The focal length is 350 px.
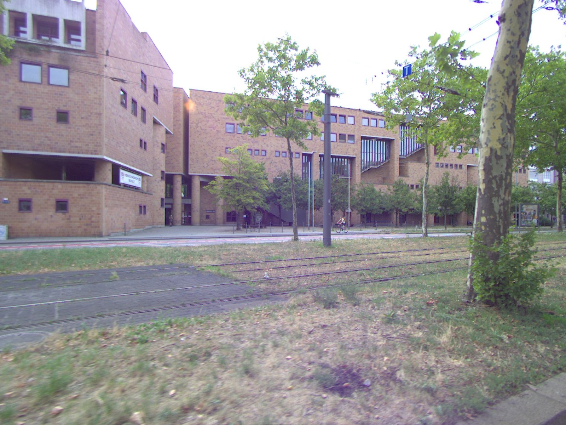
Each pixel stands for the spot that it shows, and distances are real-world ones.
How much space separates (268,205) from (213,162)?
11.0 meters

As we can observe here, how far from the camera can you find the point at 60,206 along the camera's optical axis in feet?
87.2

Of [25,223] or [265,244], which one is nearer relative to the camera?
[265,244]

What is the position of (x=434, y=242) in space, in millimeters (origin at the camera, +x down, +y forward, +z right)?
(1496, 18525, 7970)

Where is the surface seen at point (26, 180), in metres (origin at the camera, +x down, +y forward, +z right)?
(-2.27, 25.78, -19.24)

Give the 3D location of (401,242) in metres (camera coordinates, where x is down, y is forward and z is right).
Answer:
(1.48, 18.18, 6.13)

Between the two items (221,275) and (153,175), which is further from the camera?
(153,175)

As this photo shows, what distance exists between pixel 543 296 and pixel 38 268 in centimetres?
1112

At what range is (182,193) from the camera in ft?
192

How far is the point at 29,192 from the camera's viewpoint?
2581cm

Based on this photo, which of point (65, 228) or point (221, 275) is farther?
point (65, 228)

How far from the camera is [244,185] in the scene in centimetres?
3902

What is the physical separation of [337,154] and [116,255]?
5915 centimetres

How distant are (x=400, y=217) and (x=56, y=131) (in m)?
52.0

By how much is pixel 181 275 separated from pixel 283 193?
3921cm

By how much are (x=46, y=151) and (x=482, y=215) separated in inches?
1199

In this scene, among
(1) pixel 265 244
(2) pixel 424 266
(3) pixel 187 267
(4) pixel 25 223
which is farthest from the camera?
(4) pixel 25 223

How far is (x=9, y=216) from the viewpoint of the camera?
25.4 meters

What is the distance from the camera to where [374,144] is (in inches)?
2743

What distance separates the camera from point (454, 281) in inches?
281

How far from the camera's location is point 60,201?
27.7m

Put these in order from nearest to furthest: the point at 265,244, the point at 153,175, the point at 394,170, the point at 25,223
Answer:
the point at 265,244 → the point at 25,223 → the point at 153,175 → the point at 394,170

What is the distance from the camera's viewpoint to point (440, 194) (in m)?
46.2
